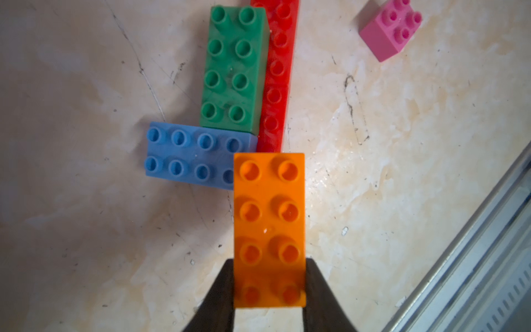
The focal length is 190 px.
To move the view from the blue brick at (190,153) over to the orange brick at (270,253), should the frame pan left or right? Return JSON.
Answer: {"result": "right"}
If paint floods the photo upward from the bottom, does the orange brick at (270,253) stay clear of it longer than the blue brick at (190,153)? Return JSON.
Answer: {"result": "no"}
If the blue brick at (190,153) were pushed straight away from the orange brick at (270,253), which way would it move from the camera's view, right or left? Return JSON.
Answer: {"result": "left"}
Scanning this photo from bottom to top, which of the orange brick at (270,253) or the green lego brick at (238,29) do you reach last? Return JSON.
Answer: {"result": "the green lego brick"}
